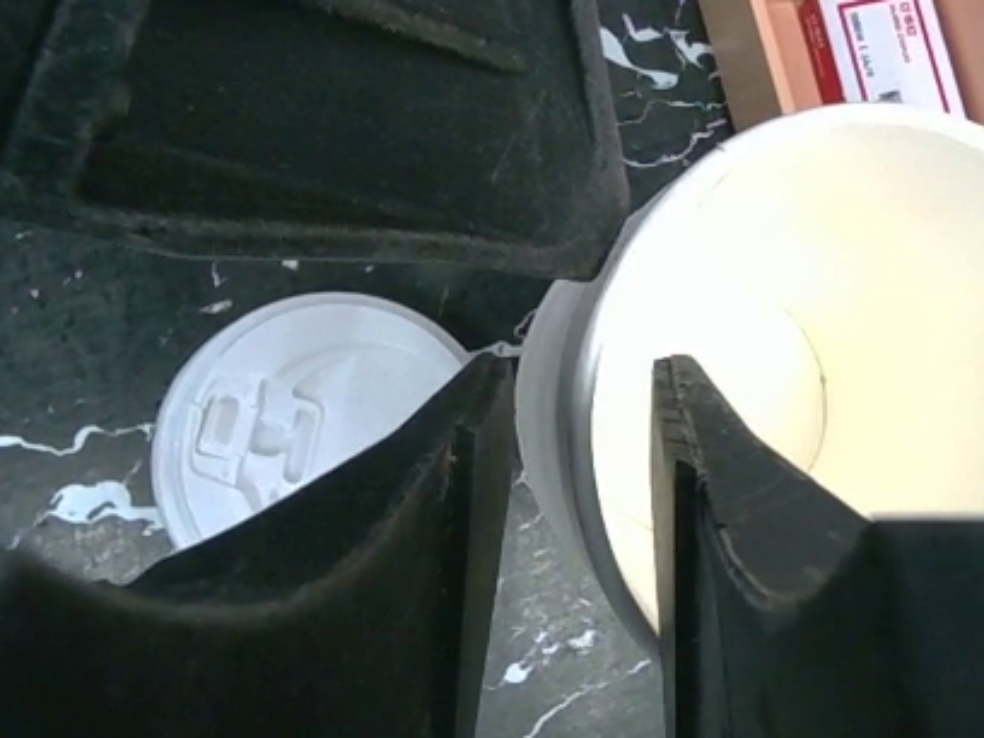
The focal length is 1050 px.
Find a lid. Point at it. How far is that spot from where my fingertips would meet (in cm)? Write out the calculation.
Where the fingertips would meet: at (573, 376), depth ≈ 14.9 cm
Lid: at (305, 384), depth ≈ 27.2 cm
Ahead = object depth - fingertip depth = 27.2 - 14.9 = 12.3 cm
Right of the fingertips ≈ -7.6 cm
Down from the fingertips ≈ 1.7 cm
Distance = sqrt(ahead^2 + right^2 + down^2) = sqrt(12.3^2 + (-7.6)^2 + 1.7^2) = 14.6 cm
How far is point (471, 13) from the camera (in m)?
0.11
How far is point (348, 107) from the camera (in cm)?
10.1
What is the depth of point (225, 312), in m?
0.30
